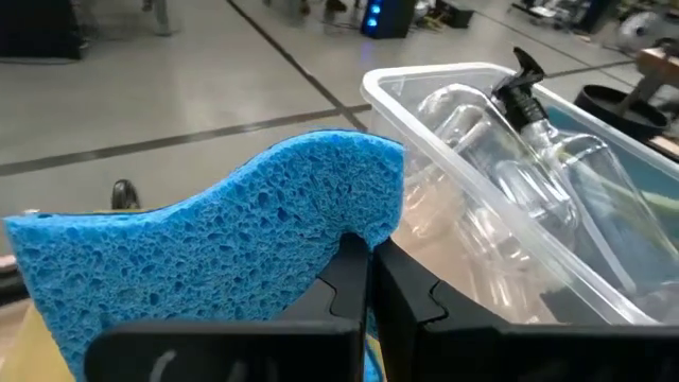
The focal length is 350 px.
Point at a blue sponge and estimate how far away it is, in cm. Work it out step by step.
Pixel: (212, 249)
Edges: (35, 301), (401, 199)
Size in the image = sqrt((401 - 35)^2 + (301 - 199)^2) = 380 px
Physical size: about 10.9 cm
Depth = focal length * physical size / size in the image = 350 * 10.9 / 380 = 10.0 cm
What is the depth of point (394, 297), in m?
0.076
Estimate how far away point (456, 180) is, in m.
0.201
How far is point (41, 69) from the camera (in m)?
1.878
